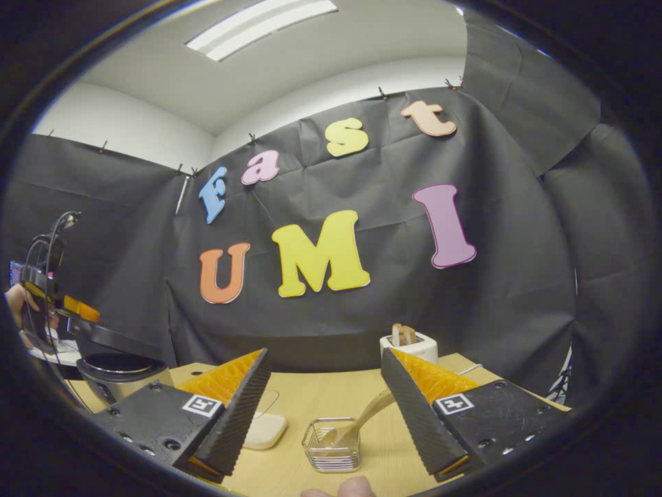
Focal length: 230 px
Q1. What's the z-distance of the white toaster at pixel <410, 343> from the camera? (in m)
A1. 0.499m

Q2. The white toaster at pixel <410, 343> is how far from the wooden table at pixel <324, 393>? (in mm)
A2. 306mm

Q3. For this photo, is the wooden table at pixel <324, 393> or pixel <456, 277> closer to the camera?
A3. the wooden table at pixel <324, 393>

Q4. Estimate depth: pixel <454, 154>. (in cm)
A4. 71.4cm

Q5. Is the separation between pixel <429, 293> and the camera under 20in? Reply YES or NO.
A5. NO

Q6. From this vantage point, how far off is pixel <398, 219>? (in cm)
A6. 71.5cm

